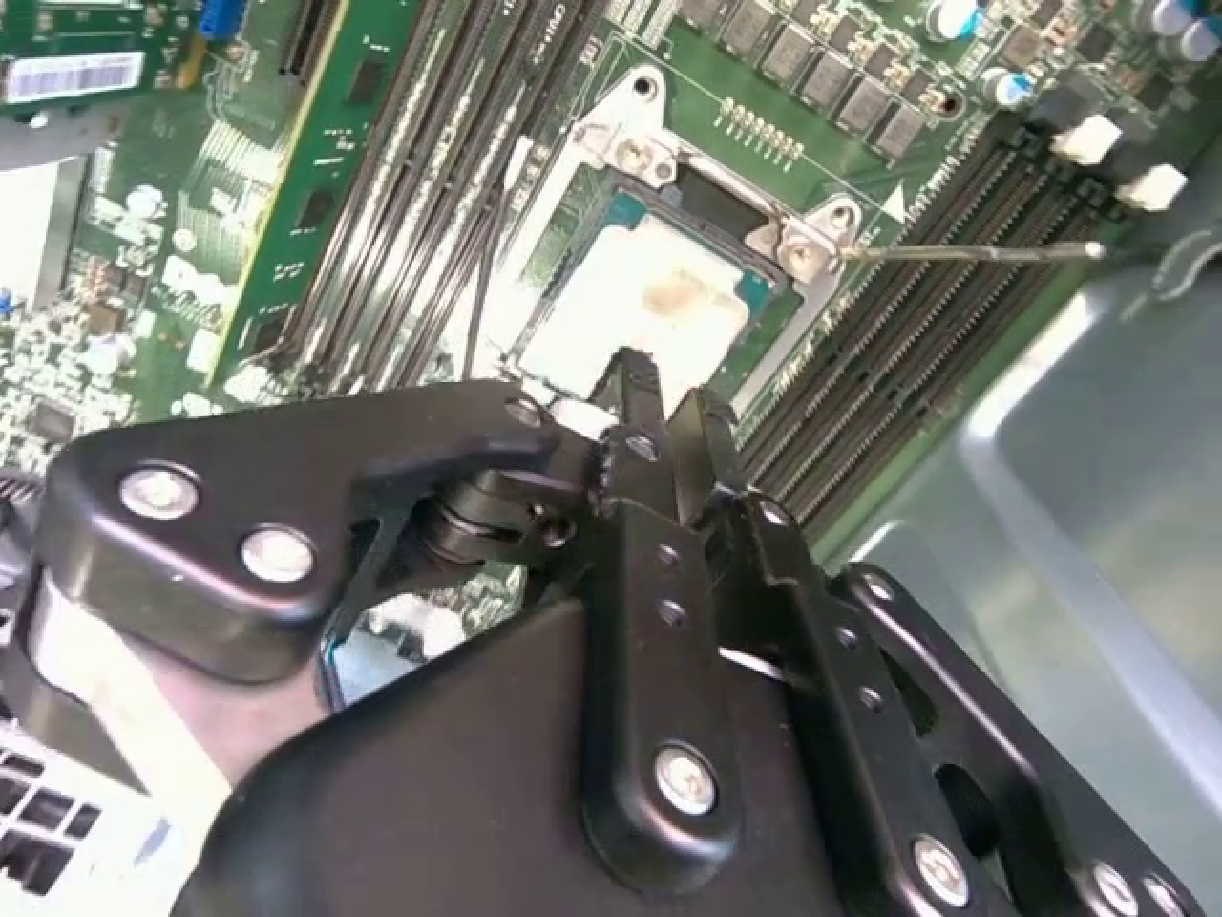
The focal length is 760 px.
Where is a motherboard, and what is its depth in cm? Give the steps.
Pixel: (371, 195)
Endpoints: (63, 277), (1083, 277)
Apparent size = 1083 - 63 = 1020 px
Real size ≈ 25.9 cm
Depth = focal length · real size / apparent size = 760 · 25.9 / 1020 = 19.3 cm
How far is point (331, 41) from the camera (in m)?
0.14
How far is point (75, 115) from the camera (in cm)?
13.7
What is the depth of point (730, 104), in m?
0.17
